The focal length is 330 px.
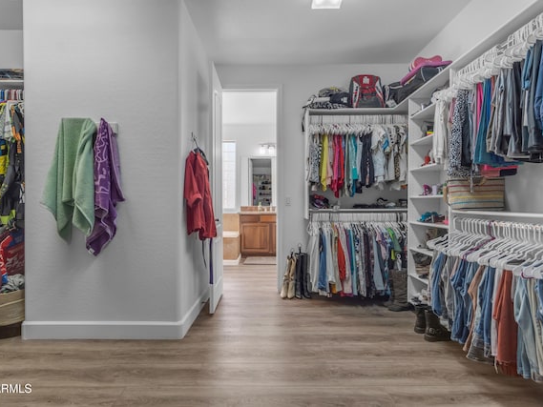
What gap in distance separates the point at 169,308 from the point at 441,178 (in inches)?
107

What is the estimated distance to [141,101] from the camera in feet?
8.09

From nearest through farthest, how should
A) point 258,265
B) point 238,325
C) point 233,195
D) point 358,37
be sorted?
point 238,325 → point 358,37 → point 258,265 → point 233,195

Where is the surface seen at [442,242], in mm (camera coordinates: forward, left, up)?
(2518, -1301, -298)

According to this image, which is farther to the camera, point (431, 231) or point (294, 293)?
point (294, 293)

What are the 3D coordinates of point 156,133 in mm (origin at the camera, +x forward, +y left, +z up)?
(2476, 865, 526)

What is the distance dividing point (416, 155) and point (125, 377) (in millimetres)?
2963

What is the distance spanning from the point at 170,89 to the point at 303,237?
2.22 meters

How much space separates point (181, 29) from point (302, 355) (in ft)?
8.39

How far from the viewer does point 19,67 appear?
10.4ft

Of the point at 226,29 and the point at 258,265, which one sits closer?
the point at 226,29

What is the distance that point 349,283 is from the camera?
3.36m

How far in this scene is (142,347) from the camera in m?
2.34

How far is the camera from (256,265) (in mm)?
5358

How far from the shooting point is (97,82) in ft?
8.06

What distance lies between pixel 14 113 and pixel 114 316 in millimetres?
1753

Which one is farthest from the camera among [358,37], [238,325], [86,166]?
[358,37]

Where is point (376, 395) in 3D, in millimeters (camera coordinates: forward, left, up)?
(1802, -573, -1048)

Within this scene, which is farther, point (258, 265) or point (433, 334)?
point (258, 265)

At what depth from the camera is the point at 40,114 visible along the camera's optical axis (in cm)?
244

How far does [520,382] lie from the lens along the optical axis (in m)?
1.93

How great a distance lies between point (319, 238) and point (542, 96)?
224 centimetres

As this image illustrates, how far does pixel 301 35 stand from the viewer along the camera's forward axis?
323 centimetres
